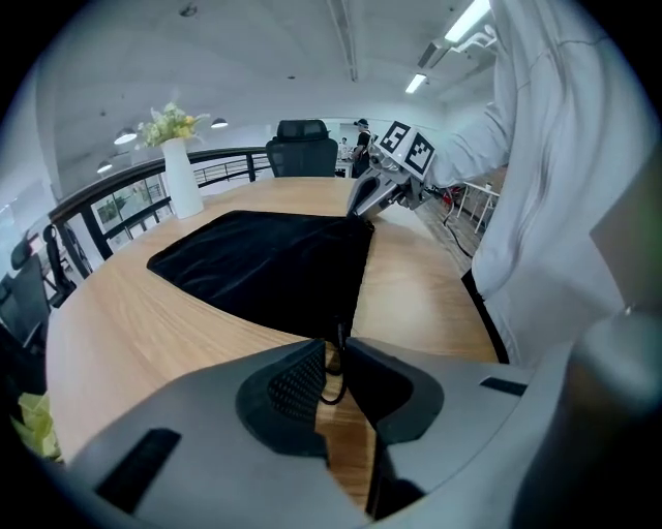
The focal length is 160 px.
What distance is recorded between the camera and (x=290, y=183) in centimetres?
68.0

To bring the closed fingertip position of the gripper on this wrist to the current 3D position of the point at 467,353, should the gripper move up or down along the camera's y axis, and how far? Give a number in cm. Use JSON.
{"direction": "down", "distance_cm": 2.4}

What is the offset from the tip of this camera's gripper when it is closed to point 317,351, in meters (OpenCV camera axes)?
(-0.018, 0.004, -0.017)

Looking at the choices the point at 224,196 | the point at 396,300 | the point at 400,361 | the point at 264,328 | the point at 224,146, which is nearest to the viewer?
the point at 400,361

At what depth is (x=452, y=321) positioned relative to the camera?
0.410 feet

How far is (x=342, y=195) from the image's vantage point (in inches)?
18.43

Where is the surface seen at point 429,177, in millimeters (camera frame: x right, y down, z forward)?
(173, -153, 231)

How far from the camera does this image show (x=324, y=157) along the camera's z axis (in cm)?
102.4

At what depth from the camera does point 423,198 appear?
0.887 feet

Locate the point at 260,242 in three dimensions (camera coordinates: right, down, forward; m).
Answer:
(-0.111, -0.033, 0.228)

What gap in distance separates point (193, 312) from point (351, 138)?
658.3 centimetres

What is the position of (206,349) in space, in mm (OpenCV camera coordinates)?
(-103, 71, 99)

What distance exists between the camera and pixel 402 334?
119 mm

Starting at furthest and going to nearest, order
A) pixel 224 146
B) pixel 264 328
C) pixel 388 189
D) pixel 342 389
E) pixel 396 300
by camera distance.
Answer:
pixel 224 146 → pixel 388 189 → pixel 396 300 → pixel 264 328 → pixel 342 389

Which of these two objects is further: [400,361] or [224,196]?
[224,196]

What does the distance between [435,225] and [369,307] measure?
2916 mm

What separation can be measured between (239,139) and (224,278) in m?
6.67

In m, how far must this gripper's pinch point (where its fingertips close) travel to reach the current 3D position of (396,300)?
0.07

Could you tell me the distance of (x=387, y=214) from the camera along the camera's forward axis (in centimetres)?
34.8

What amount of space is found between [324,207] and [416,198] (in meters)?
0.21

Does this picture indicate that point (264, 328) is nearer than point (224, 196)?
Yes

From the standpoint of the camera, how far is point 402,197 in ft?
0.90

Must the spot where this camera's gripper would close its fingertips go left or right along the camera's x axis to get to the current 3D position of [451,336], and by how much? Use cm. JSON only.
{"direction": "right", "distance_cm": 9.9}

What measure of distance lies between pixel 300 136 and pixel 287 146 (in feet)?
0.40

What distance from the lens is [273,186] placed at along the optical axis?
63.7 cm

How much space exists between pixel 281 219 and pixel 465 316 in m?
0.33

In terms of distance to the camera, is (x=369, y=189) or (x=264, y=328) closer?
(x=264, y=328)
